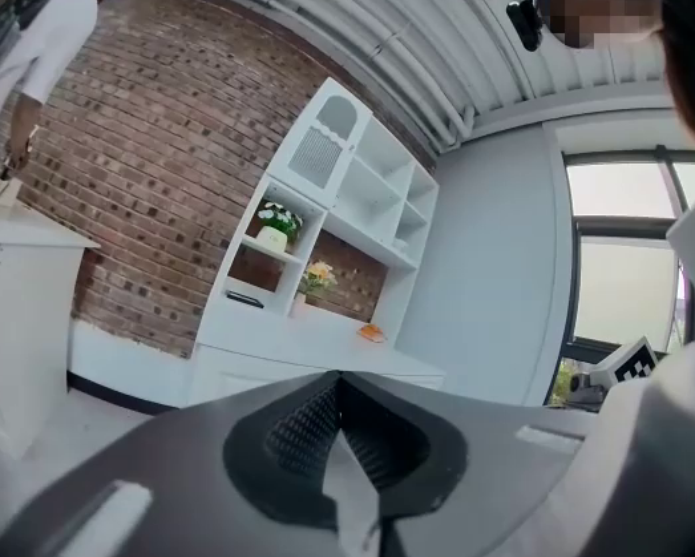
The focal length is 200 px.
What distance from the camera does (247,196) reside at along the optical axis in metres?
0.912

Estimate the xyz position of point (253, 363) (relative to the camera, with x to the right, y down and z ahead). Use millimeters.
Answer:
(-196, 179, 378)

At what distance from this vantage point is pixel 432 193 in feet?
4.339

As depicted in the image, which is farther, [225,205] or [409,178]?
[409,178]

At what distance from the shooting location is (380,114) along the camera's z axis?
1.372 metres

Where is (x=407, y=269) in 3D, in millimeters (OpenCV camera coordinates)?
(390, -60, 1283)

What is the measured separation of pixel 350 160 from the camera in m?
0.857

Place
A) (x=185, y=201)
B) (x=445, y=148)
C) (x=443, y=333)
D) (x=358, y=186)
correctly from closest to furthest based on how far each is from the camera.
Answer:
(x=185, y=201), (x=358, y=186), (x=443, y=333), (x=445, y=148)

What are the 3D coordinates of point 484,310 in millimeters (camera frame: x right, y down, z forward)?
(879, 206, 1151)

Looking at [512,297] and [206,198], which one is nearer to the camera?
[206,198]

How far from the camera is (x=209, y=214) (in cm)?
81.7

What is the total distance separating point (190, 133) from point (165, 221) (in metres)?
0.455

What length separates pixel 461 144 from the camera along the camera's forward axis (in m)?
1.655

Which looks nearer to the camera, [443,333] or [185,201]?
[185,201]

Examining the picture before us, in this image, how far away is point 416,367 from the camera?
2.694 ft

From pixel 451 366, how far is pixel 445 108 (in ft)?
6.155

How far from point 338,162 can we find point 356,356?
0.808m

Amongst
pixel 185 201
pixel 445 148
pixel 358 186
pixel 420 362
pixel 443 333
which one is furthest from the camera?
pixel 445 148

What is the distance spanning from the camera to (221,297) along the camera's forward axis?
66.0cm

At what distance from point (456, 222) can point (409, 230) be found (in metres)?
0.494

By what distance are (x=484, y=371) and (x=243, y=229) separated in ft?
4.773

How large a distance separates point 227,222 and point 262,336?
689mm

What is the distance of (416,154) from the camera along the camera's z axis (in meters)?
1.653
